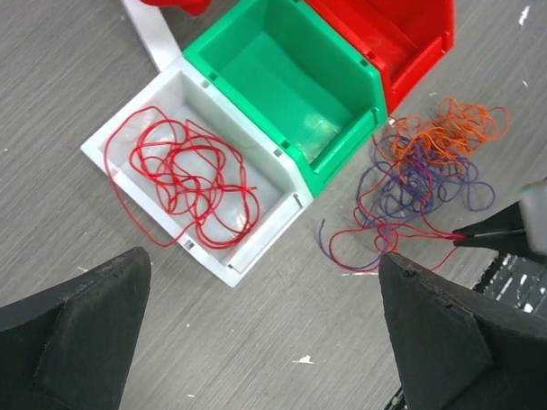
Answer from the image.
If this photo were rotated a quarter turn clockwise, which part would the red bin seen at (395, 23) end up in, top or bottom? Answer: bottom
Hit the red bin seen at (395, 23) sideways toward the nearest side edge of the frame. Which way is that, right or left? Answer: right
